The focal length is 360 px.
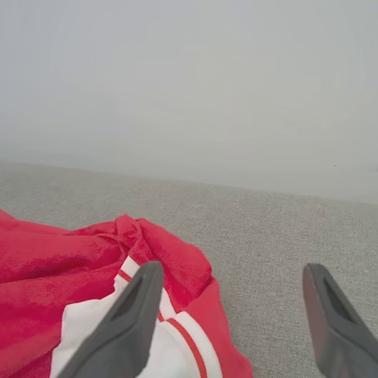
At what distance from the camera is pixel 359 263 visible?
29.2 cm

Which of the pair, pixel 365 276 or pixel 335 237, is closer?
pixel 365 276

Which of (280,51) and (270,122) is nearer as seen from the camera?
(280,51)

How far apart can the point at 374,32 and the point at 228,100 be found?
0.713ft

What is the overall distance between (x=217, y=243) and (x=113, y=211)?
12.2 centimetres

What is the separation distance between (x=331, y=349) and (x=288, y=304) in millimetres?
191

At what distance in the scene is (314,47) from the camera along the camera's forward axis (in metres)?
0.479

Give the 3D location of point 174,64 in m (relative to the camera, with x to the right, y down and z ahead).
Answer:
(-0.021, -0.183, 0.549)

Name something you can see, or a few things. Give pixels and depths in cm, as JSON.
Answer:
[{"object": "garment", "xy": [6, 276], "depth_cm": 25.6}]

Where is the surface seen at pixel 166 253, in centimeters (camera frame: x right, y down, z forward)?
(-1.5, 4.4, 24.3)

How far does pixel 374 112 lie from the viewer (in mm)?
497

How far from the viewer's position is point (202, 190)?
16.39 inches

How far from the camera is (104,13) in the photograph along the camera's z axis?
0.540m

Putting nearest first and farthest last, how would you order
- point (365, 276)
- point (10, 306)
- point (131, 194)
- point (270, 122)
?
point (10, 306), point (365, 276), point (131, 194), point (270, 122)

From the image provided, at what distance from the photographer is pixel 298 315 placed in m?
0.250

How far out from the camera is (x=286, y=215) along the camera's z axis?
14.27 inches

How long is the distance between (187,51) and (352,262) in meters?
0.381

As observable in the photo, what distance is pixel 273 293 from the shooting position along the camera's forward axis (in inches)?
10.58
